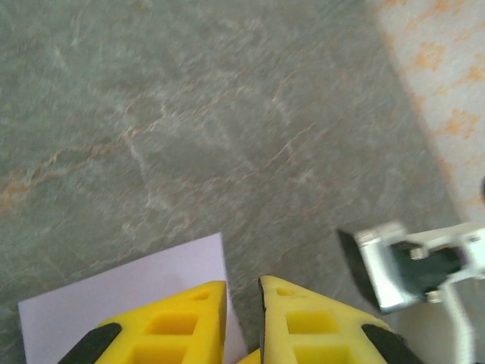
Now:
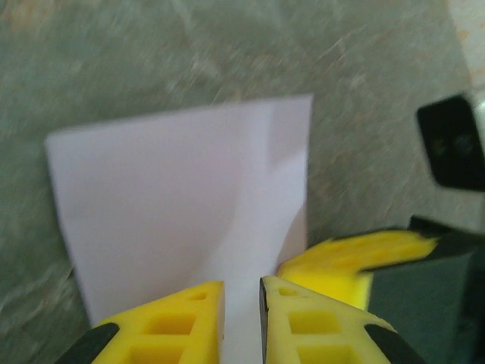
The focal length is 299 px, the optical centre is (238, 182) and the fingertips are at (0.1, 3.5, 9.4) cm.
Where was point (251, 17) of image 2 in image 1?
[201, 146]
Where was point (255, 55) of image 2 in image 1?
[204, 180]
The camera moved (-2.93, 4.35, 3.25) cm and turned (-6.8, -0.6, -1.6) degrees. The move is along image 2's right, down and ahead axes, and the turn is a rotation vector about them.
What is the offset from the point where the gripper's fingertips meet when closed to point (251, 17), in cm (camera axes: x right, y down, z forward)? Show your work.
Match in image 1: (201, 146)
Lens distortion: small
Without the rotation = (201, 146) rotated by (6.8, 0.6, 1.6) degrees = (205, 108)
Shift in y = 108 − 17 = 91 px
Pixels from centre = 108 − 182 = -74 px
Depth = (focal length × move down − pixels from centre × move ahead) / shift = (299 × 4.35 − (-74) × 3.25) / 91 = (1300.65 − (-240.5)) / 91 = 1541.15 / 91 = 16.9 cm
Right of the camera = (x − centre x) × depth / focal length = (251 − 238) × 16.9 / 299 = 0.7 cm
Down from the camera = (y − centre y) × depth / focal length = (17 − 182) × 16.9 / 299 = -9.3 cm
From the fingertips = (right, down, depth) − fingertips = (0.7, -9.3, 16.9) − (0.1, 3.5, 9.4) = (0.6, -12.8, 7.5) cm
Would closing now pinch that exact spot? no
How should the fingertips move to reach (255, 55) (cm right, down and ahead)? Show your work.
Match in image 1: (204, 180)
Lens distortion: small
Without the rotation = (204, 180) rotated by (6.8, 0.6, 1.6) degrees = (207, 143)
Shift in y = 143 − 55 = 88 px
Pixels from centre = 143 − 182 = -39 px
Depth = (focal length × move down − pixels from centre × move ahead) / shift = (299 × 4.35 − (-39) × 3.25) / 88 = (1300.65 − (-126.75)) / 88 = 1427.4 / 88 = 16.2 cm
Right of the camera = (x − centre x) × depth / focal length = (255 − 238) × 16.2 / 299 = 0.9 cm
Down from the camera = (y − centre y) × depth / focal length = (55 − 182) × 16.2 / 299 = -6.9 cm
From the fingertips = (right, down, depth) − fingertips = (0.9, -6.9, 16.2) − (0.1, 3.5, 9.4) = (0.8, -10.4, 6.8) cm
Would closing now pinch that exact spot? no
